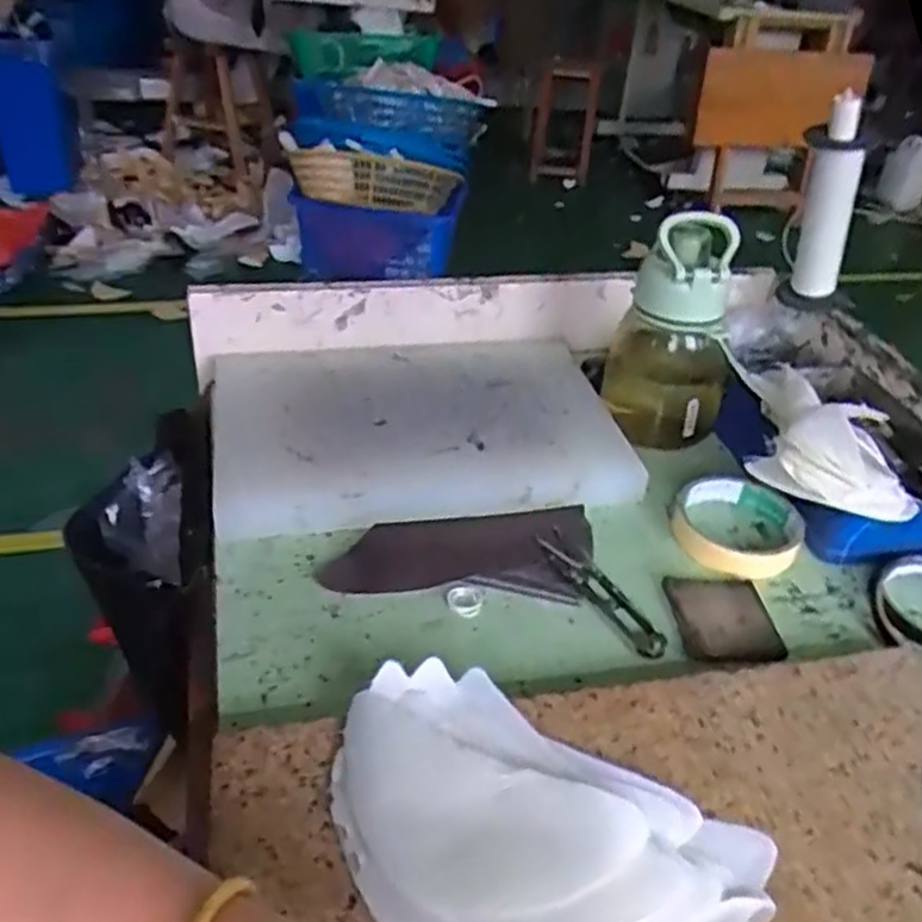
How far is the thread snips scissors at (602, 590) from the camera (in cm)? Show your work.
Opposite edges: (537, 535), (660, 657)
Actual size across the line of sight: about 10.8 cm
Apparent size = sqrt((660 - 537)^2 + (657 - 535)^2) = 173 px
Focal length: about 840 px
Depth = focal length * actual size / apparent size = 840 * 10.8 / 173 = 52.4 cm
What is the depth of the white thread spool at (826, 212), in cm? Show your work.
Opposite edges: (847, 88), (808, 307)
Actual size across the line of sight: about 18.9 cm
Apparent size = sqrt((847 - 808)^2 + (307 - 88)^2) = 222 px
Depth = focal length * actual size / apparent size = 840 * 18.9 / 222 = 71.5 cm
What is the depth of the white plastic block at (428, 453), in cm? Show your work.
Opposite edges: (213, 505), (647, 469)
Actual size across the line of sight: about 33.4 cm
Apparent size = sqrt((647 - 213)^2 + (505 - 469)^2) = 435 px
Depth = focal length * actual size / apparent size = 840 * 33.4 / 435 = 64.5 cm
